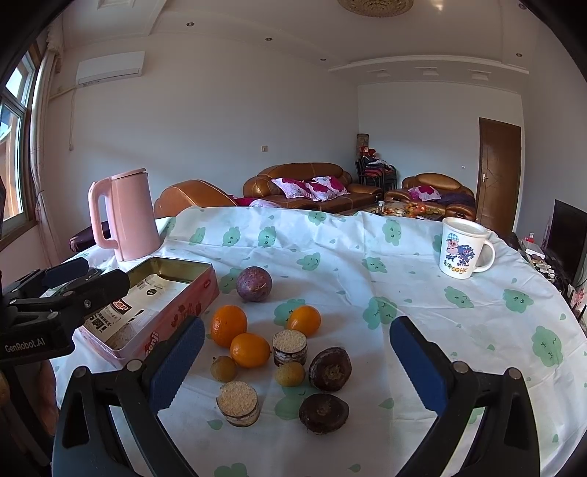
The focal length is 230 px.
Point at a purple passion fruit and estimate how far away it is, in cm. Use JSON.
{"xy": [254, 283], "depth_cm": 29.3}
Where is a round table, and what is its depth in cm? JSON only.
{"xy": [367, 257], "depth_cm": 44.2}
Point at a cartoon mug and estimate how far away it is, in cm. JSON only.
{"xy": [464, 253], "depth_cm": 32.1}
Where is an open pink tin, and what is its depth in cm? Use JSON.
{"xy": [154, 305], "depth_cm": 29.3}
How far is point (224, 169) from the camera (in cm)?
259.7
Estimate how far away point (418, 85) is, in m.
2.989
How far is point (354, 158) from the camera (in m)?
4.364
